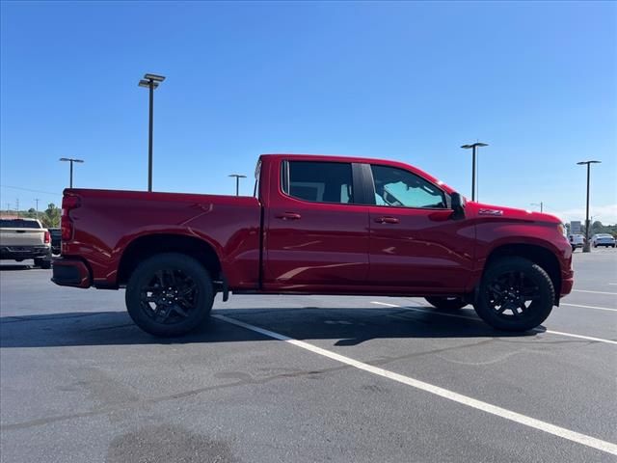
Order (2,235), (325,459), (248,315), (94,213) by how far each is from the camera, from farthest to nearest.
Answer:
(2,235)
(248,315)
(94,213)
(325,459)

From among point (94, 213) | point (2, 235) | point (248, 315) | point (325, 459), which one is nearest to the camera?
point (325, 459)

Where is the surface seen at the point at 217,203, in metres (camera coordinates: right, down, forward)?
(-1.00, -0.31, 5.43)

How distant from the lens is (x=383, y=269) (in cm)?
562

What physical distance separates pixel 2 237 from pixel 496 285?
16008mm

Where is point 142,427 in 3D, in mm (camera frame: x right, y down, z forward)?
(-1057, 1248, 3146)

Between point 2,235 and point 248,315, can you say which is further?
point 2,235

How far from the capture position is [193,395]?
3709 mm

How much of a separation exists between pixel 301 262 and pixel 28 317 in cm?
410

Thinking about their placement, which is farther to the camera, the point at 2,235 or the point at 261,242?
the point at 2,235

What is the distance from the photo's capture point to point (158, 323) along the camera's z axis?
5.38 metres

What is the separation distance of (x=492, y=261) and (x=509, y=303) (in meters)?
0.53

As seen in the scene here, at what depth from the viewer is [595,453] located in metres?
2.82

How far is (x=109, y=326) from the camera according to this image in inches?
244

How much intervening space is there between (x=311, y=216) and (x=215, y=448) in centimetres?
305

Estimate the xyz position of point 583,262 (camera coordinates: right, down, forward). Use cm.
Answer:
(1323, 151, 2378)

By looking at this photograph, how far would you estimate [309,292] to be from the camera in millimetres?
5656

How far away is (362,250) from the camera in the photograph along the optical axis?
558cm

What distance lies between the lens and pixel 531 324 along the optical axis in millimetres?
5844

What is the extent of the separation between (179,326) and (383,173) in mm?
2918

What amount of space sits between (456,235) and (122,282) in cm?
386

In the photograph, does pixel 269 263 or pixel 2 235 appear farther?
pixel 2 235

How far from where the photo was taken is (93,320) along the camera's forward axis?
6562 millimetres
